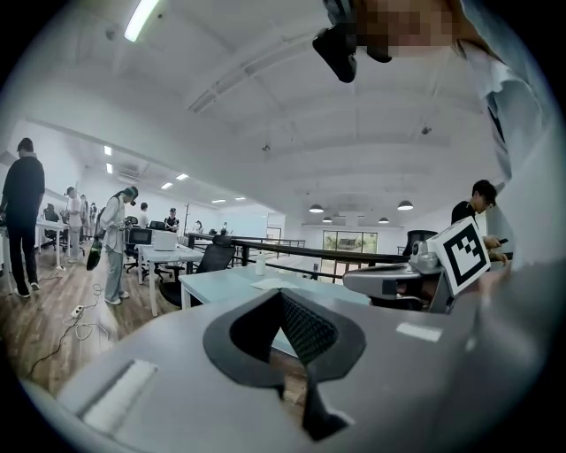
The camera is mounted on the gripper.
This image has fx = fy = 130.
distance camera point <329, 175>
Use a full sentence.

The depth of point <329, 175> is 4.38 m.

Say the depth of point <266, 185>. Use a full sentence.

The distance between the lens and point <266, 185> is 4.34 m.

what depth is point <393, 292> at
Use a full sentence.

Along the camera's viewing axis, point <393, 292> is 0.11 m out.

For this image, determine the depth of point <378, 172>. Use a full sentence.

Relative to the camera, point <378, 172> sits at a depth of 3.71 m.

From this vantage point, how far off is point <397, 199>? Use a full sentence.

From the lens, point <397, 199> is about 4.72 m away.

